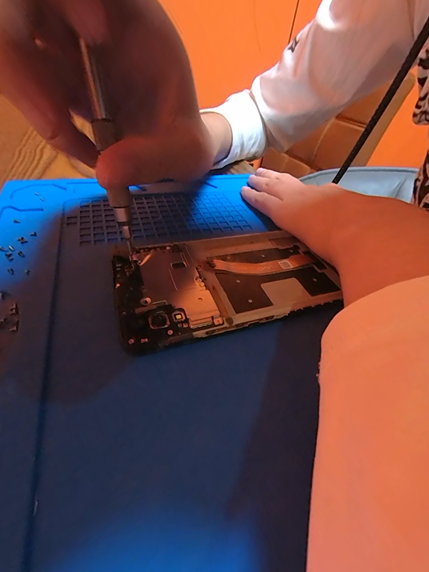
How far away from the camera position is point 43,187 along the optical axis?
0.20 meters

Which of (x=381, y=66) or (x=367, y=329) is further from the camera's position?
(x=381, y=66)

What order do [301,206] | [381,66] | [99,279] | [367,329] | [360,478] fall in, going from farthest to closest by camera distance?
1. [381,66]
2. [301,206]
3. [99,279]
4. [367,329]
5. [360,478]

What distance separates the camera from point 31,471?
0.07 m

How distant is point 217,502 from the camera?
0.243ft

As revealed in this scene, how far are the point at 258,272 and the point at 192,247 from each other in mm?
43

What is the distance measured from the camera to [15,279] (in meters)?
0.13

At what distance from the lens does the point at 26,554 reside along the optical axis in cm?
6.2

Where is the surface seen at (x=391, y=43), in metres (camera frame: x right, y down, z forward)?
(0.143, -0.196, 0.205)

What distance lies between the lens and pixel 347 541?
0.161ft

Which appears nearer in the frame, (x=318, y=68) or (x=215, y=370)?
(x=215, y=370)

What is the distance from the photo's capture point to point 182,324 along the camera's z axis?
0.11 meters

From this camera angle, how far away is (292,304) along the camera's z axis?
0.13 metres

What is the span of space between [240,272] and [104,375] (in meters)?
0.09

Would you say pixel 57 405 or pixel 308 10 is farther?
pixel 308 10

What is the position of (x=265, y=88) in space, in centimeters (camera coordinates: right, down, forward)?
(6.1, -23.6, 30.3)

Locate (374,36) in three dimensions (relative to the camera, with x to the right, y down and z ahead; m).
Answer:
(0.130, -0.203, 0.206)

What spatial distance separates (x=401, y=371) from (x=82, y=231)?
0.580 ft

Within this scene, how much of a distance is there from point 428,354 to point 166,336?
0.281ft

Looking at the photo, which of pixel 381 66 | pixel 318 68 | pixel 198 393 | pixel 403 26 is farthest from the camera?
pixel 318 68

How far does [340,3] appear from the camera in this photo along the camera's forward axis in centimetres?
21.6

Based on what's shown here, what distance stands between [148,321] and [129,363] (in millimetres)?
19

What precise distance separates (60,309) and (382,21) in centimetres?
30.7
